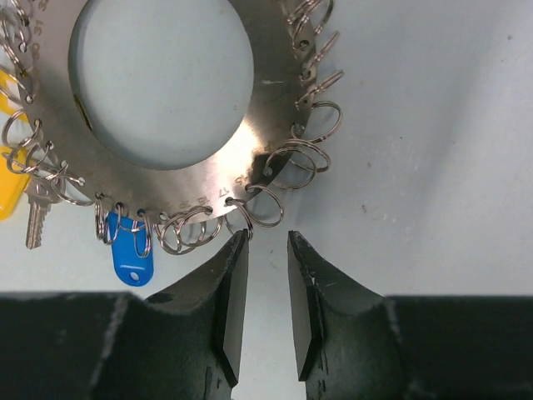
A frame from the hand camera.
gripper lateral delta to the small silver key (mm; count right as positive): -125
the small silver key along-axis offset from the jaw tips (mm): 34
